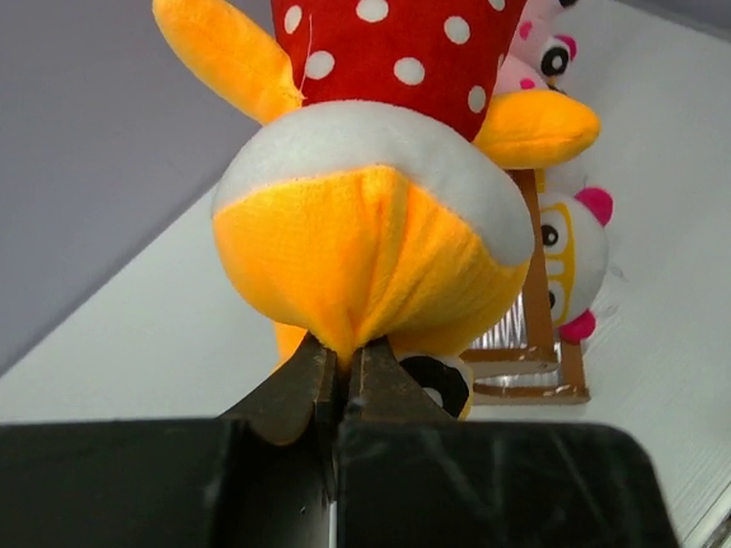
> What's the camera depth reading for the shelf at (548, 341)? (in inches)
14.7
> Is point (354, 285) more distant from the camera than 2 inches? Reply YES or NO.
YES
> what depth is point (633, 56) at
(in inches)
25.6
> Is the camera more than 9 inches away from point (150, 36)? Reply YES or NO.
YES
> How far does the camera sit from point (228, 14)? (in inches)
5.4
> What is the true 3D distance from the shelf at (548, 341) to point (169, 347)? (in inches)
18.7
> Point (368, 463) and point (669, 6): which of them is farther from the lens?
point (669, 6)
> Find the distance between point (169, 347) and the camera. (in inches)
25.3
